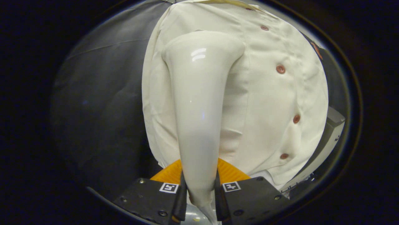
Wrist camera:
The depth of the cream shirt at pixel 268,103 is 12 centimetres.
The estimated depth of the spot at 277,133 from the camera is 13 centimetres.
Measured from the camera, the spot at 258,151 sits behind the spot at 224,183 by 7 centimetres.
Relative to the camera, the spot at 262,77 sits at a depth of 11 centimetres.
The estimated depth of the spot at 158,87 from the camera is 15 centimetres.
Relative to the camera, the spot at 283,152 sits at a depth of 12 centimetres.
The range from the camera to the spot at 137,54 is 24 centimetres.
